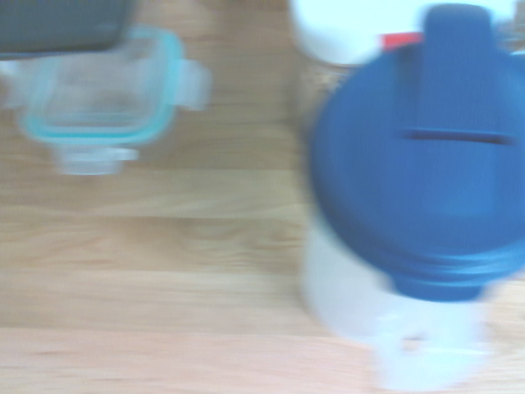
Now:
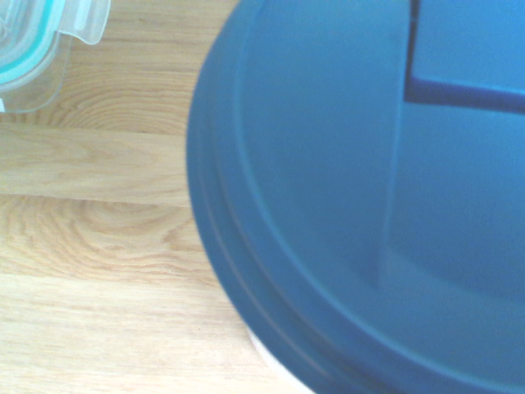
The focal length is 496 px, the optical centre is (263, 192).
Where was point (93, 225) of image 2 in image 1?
[194, 234]
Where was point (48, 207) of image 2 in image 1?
[163, 223]
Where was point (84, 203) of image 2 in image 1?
[188, 220]
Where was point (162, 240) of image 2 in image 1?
[241, 243]
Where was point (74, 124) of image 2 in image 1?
[178, 165]
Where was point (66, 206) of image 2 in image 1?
[175, 222]
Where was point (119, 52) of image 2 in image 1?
[206, 114]
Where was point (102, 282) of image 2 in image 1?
[202, 273]
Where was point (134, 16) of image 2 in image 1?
[216, 88]
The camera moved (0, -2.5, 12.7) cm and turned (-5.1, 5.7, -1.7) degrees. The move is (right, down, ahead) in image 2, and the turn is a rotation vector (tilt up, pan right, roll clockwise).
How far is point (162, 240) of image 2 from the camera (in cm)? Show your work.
Match in image 1: (241, 243)
Lens distortion: small
With the camera's turn undone = (241, 243) rotated by (5.1, -5.7, 1.7) degrees = (191, 198)
Disparity in y = 198 − 240 = -42 px
Pixels from centre = 198 − 192 = 6 px
Depth = (focal length × move down − pixels from centre × move ahead) / disparity = (496 × (-2.5) − 6 × 12.7) / (-42) = (-1240 − 76.2) / (-42) = -1316.2 / (-42) = 31.3 cm
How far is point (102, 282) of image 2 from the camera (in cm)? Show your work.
Match in image 1: (202, 273)
Lens distortion: small
With the camera's turn undone = (202, 273) rotated by (5.1, -5.7, 1.7) degrees = (150, 227)
Disparity in y = 227 − 282 = -55 px
Pixels from centre = 227 − 192 = 35 px
Depth = (focal length × move down − pixels from centre × move ahead) / disparity = (496 × (-2.5) − 35 × 12.7) / (-55) = (-1240 − 444.5) / (-55) = -1684.5 / (-55) = 30.6 cm
